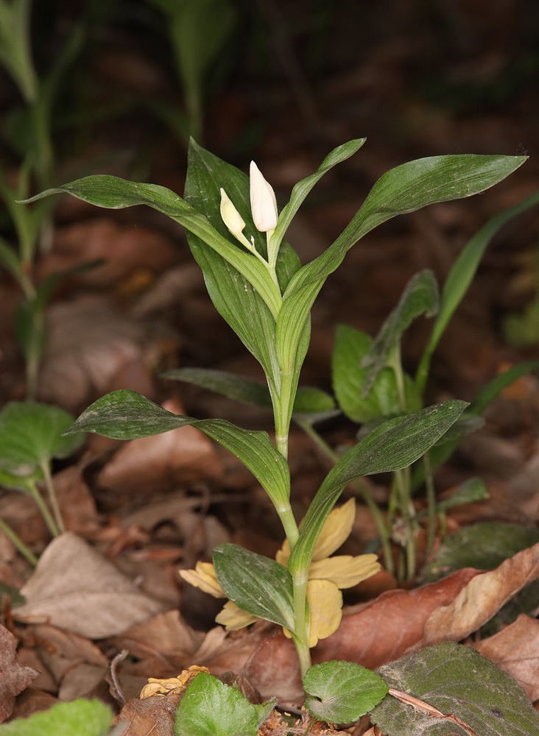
Input: From this vantage point, how far off is the fallen dead leaf @ (82, 592)? Roughly is fine.
Output: 15 inches.
Input: How far is the green stem @ (360, 489) away from the green sprout @ (279, 350)? Roughly is fine.
Output: 4 inches.
Input: Tell me the distance from the camera to the lance-shaped leaf @ (180, 214). Roughly is fine.
Output: 12 inches.
Input: how far the bright green leaf in foreground @ (157, 420) from the fallen dead leaf @ (82, 592)
Roughly is fine.
Output: 5 inches.
